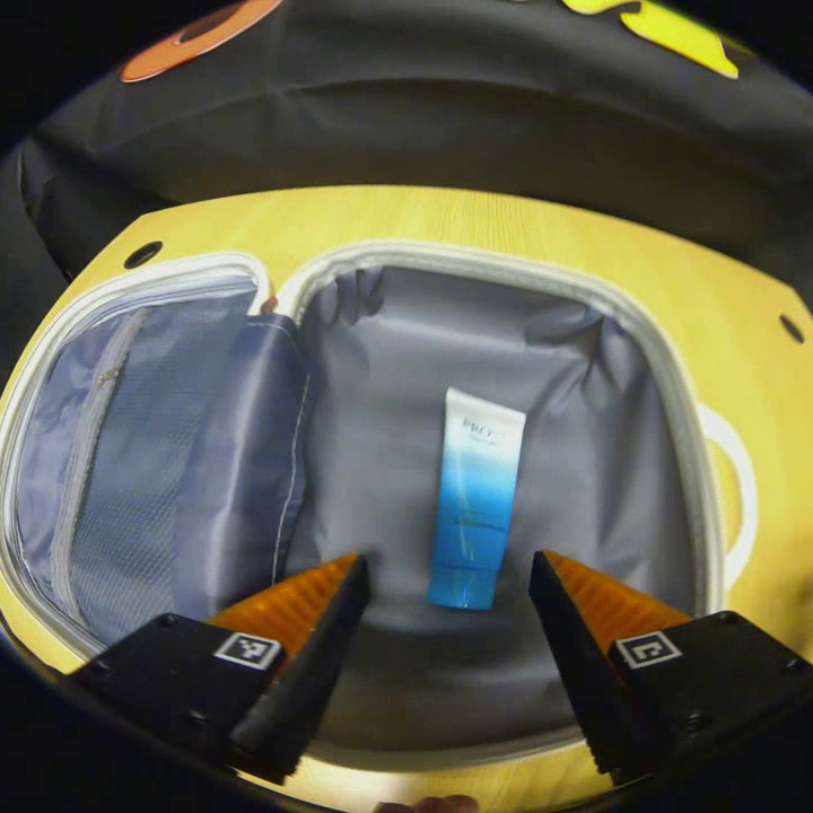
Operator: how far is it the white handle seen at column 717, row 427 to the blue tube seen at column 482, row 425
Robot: 19.5 centimetres
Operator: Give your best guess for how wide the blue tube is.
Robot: 3.5 centimetres
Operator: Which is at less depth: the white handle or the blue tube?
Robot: the blue tube
